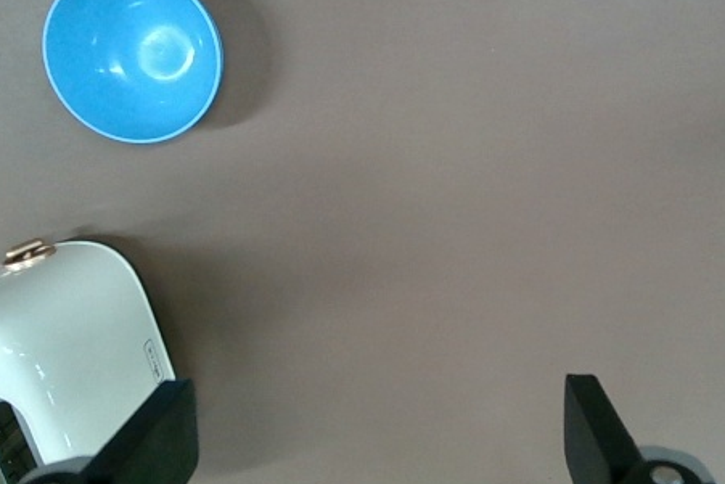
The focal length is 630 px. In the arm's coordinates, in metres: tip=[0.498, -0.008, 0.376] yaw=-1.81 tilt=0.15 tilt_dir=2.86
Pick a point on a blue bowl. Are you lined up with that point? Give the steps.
Blue bowl: pixel (131, 41)
Where the gripper would land: (413, 118)
Offset right in the picture ≈ -0.230 m
Offset up in the picture ≈ 0.072 m
Picture right, in the arm's axes = (cos(yaw), sin(yaw)) = (cos(-1.81), sin(-1.81)) = (-0.237, -0.972)
Picture up, in the arm's axes = (-sin(yaw), cos(yaw)) = (0.972, -0.237)
Move = offset right × picture right + offset up × picture up = -0.230 × (-0.237, -0.972) + 0.072 × (0.972, -0.237) = (0.124, 0.206) m
Goal = tip + move = (0.498, -0.008) + (0.124, 0.206) = (0.622, 0.198) m
Length of the move = √(0.124² + 0.206²) = 0.240 m
Lined up (within 0.02 m)? 0.240 ≥ 0.02, so no
